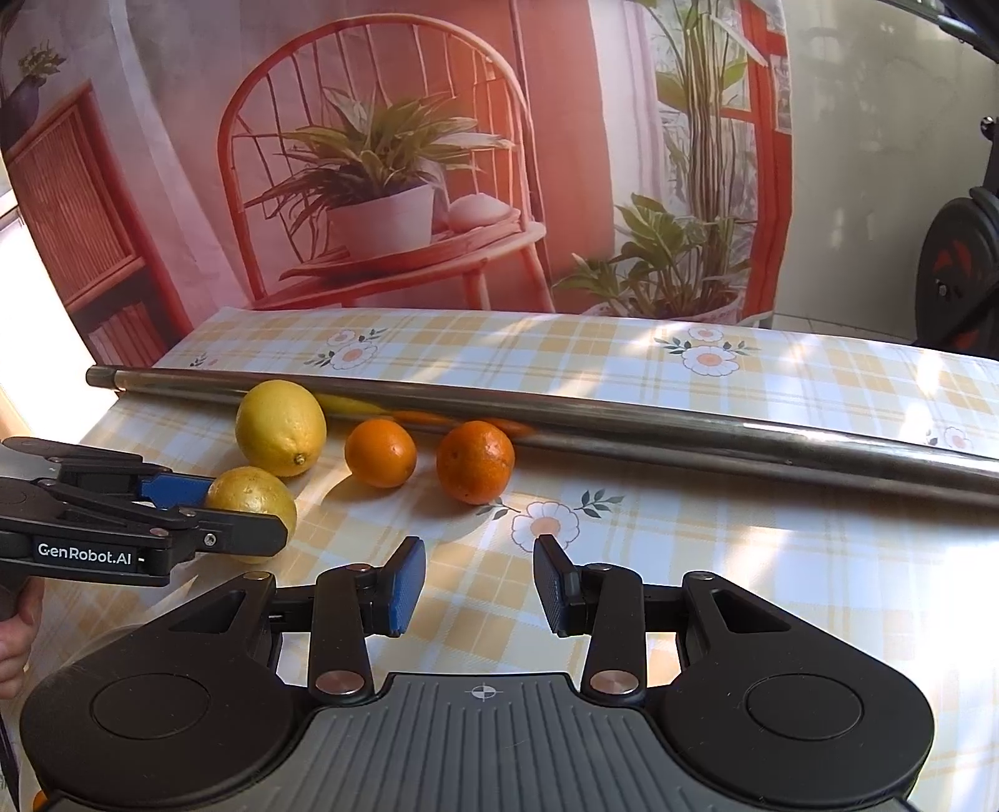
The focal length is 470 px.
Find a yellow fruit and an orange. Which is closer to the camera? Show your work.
Yellow fruit: pixel (279, 418), depth ≈ 23.9 cm
Orange: pixel (473, 452), depth ≈ 21.2 cm
Depths: 21.2 < 23.9
Answer: orange
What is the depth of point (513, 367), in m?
0.310
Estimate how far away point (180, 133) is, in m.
0.404
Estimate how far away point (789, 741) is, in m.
0.038
